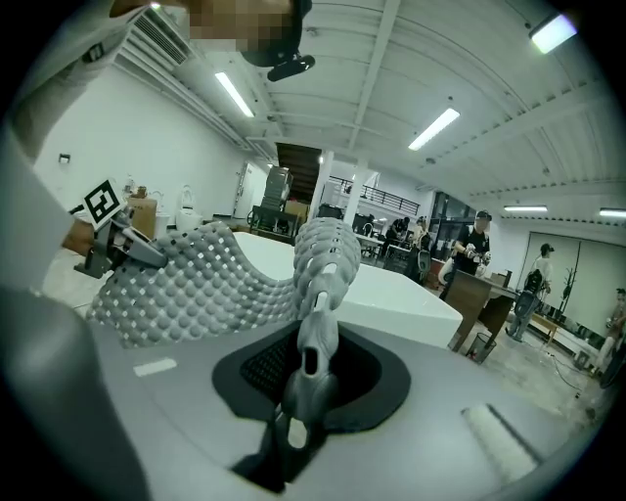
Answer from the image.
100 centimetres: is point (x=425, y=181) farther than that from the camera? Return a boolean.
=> true
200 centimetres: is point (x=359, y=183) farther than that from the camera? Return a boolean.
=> true
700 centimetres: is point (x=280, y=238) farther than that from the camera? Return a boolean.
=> false
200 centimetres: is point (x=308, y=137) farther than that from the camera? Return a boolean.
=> true
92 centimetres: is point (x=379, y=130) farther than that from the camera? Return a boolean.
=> true
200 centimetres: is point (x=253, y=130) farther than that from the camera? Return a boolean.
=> true
